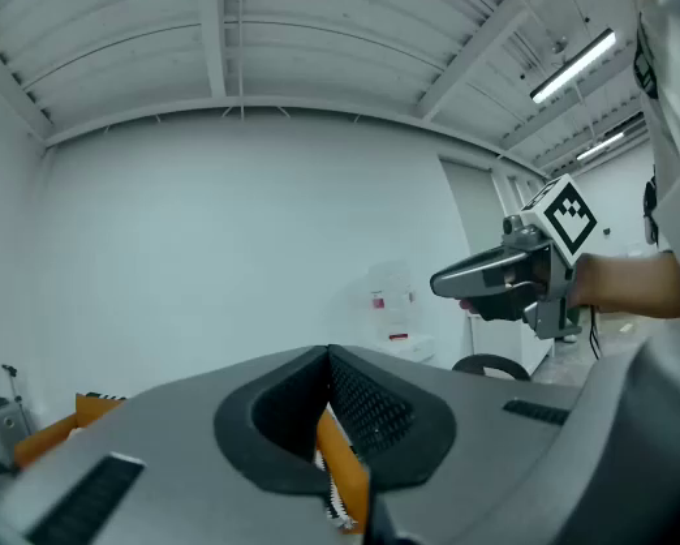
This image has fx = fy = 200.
sensor-to-spot at pixel <302, 137> distance ... 1.53 meters.
depth difference (the spot at pixel <223, 155> farther than the spot at pixel <480, 294>) ... 1.10 meters.
nearer of the spot at pixel <452, 210> and the spot at pixel <291, 89> ... The spot at pixel <291, 89>.
further back: the spot at pixel <444, 213> or the spot at pixel <173, 240> ... The spot at pixel <444, 213>.
d(the spot at pixel <444, 213>, the spot at pixel <480, 294>) ... 2.10 meters.
the spot at pixel <173, 240>–the spot at pixel <223, 155> distance ... 0.79 meters.
